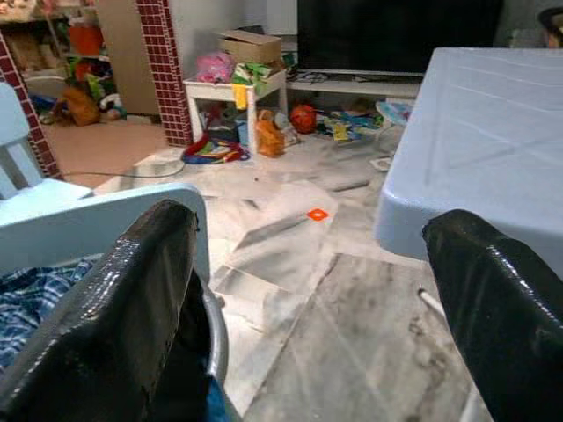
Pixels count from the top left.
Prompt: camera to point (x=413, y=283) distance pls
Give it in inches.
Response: 44.6 inches

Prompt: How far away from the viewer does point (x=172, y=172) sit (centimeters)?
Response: 184.4 centimeters

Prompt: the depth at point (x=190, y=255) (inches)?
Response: 3.8 inches

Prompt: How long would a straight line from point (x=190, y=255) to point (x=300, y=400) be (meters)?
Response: 0.880 meters

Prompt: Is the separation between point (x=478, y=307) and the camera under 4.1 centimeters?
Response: no

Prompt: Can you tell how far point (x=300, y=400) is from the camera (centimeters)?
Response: 85.1 centimeters

